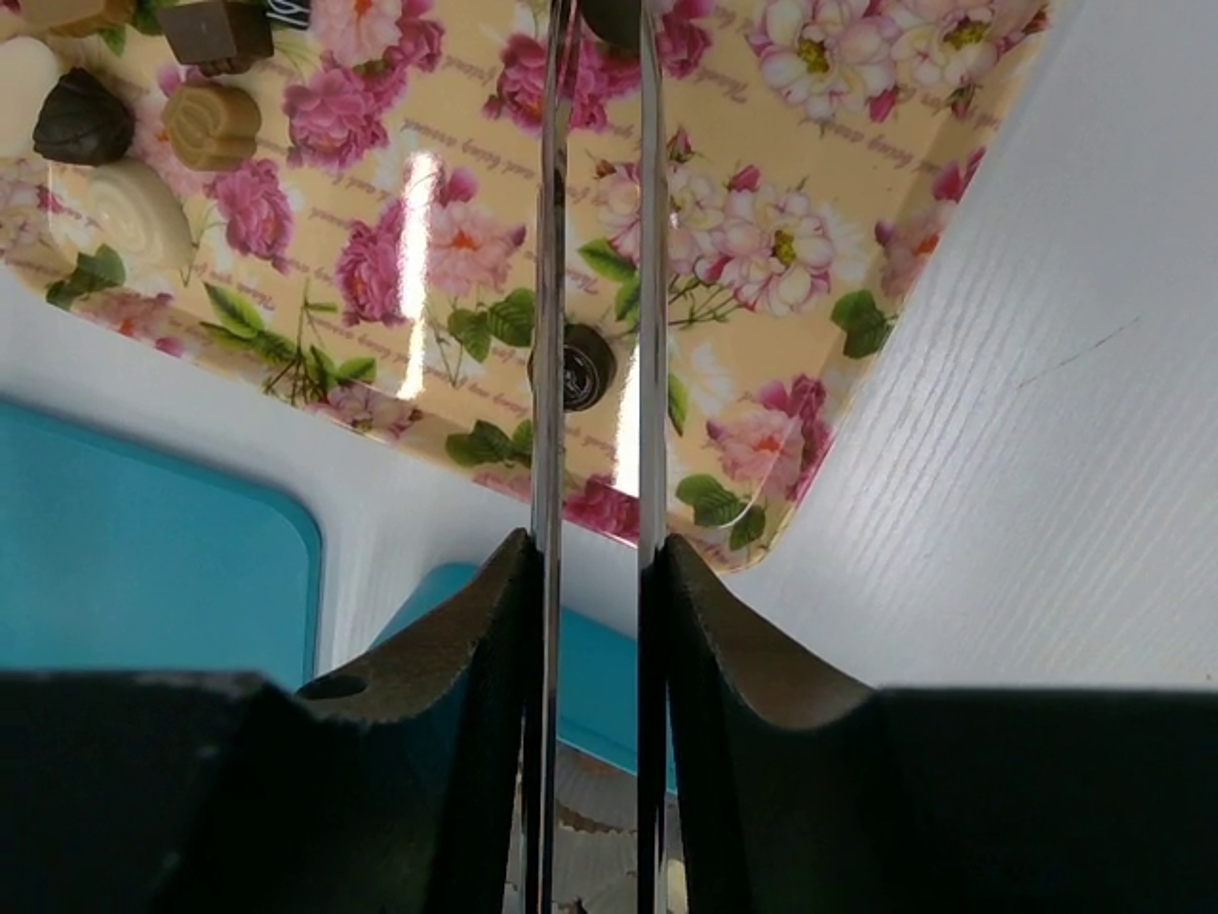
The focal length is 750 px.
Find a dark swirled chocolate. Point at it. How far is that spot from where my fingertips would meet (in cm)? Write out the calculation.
Where the fingertips would meet: at (597, 546), depth ≈ 14.9 cm
Dark swirled chocolate: at (581, 368), depth ≈ 23.4 cm
Ahead = object depth − fingertip depth = 23.4 − 14.9 = 8.5 cm
Right of the fingertips ≈ -0.7 cm
Down from the fingertips ≈ -4.5 cm
Straight-line distance = √(ahead² + right² + down²) = √(8.5² + (-0.7)² + (-4.5)²) = 9.6 cm
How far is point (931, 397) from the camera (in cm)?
23.2
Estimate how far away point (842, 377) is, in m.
0.224
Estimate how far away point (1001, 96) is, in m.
0.185
